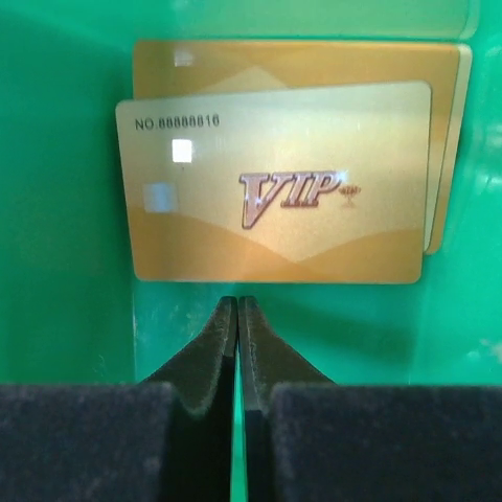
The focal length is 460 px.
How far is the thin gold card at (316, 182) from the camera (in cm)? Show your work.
Real size ≈ 8.3 cm
Opposite edges: (124, 182), (426, 182)
Size in the image = 426 - 124 = 302 px
Depth = focal length * real size / size in the image = 460 * 8.3 / 302 = 12.6 cm
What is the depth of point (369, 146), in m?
0.119
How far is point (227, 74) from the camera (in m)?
0.120
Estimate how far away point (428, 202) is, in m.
0.122
